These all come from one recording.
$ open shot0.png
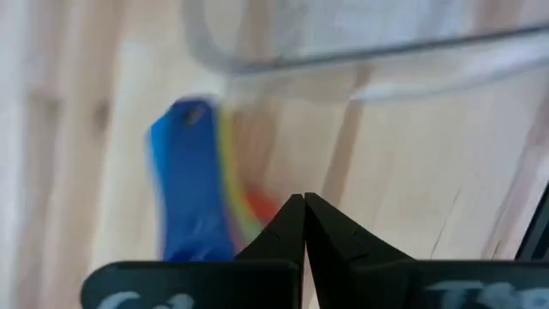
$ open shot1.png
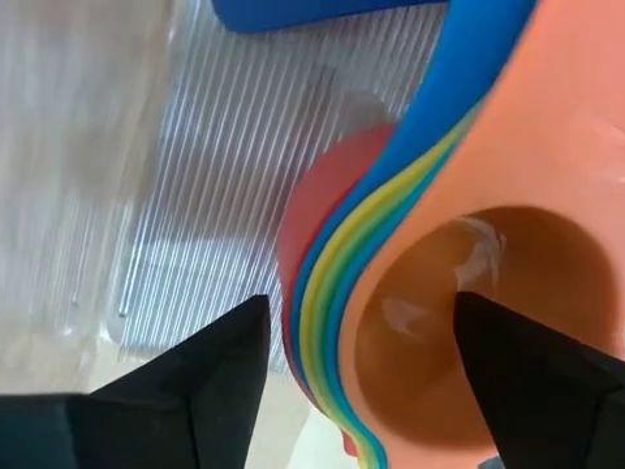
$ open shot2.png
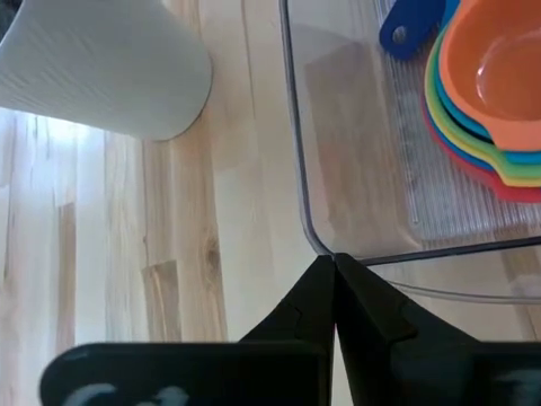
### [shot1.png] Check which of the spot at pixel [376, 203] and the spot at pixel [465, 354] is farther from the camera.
spot at pixel [465, 354]

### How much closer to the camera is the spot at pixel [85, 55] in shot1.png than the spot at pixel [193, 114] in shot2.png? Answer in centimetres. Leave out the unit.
18.4

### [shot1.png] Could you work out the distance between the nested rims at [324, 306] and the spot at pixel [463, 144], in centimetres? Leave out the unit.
3.9

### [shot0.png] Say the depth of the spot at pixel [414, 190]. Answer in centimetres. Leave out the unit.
19.6

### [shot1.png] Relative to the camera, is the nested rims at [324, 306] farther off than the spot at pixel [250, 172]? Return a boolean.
False

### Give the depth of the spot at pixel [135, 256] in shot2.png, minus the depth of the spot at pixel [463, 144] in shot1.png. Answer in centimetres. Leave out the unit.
25.2

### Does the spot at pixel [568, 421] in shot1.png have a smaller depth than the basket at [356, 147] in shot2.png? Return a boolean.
True

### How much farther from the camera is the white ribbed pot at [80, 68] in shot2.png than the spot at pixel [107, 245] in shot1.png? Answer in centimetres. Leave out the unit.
7.8

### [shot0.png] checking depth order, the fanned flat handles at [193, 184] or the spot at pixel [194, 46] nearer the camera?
fanned flat handles at [193, 184]

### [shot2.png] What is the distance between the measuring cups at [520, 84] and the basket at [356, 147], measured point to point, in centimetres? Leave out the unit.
10.5

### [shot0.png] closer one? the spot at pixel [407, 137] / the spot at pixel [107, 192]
spot at pixel [407, 137]

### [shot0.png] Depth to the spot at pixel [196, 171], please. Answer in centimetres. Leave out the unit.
14.7

